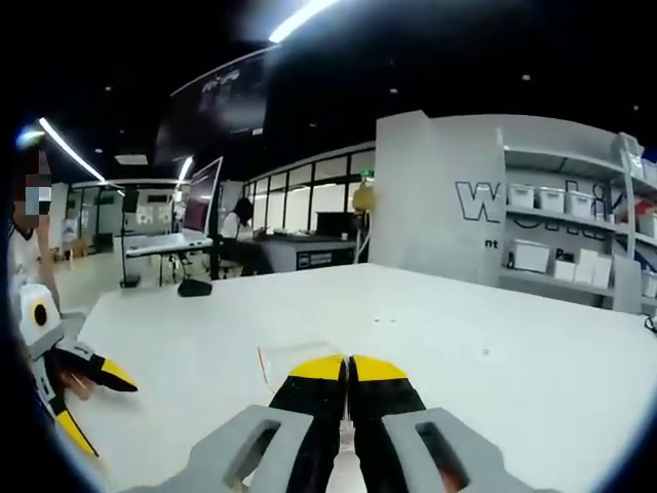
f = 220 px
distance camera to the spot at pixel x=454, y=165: 2.19 m
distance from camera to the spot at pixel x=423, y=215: 2.48 m
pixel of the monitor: x=204, y=200
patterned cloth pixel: patterned cloth not visible
